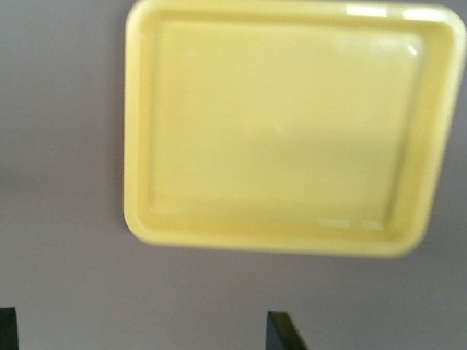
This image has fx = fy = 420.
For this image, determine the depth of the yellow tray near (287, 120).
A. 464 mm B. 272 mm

A.

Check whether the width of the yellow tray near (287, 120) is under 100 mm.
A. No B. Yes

A.

